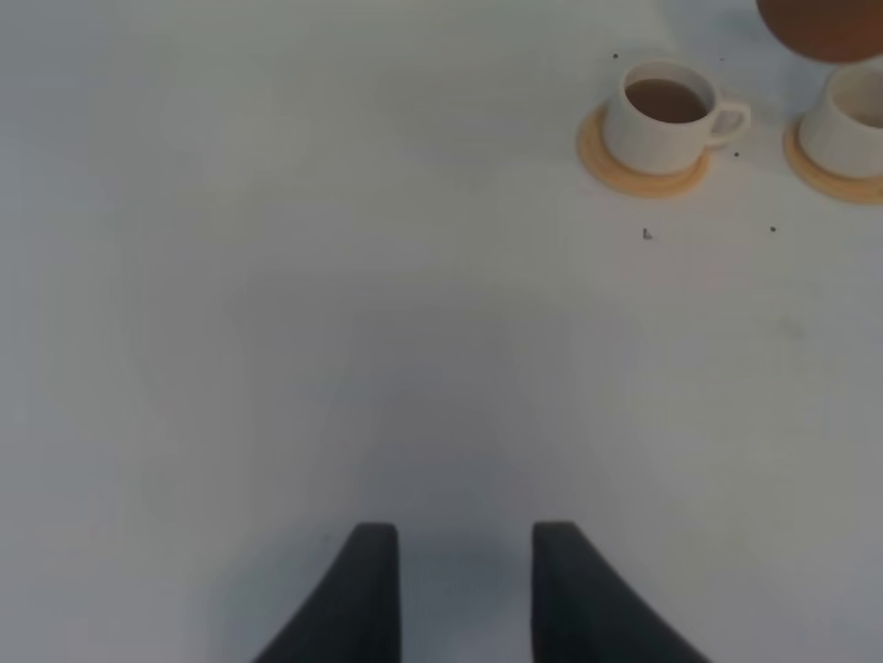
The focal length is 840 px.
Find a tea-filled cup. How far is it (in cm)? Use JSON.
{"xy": [662, 113], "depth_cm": 46.9}
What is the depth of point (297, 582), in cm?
34.6
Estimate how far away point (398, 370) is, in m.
0.398
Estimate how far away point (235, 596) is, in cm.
34.2
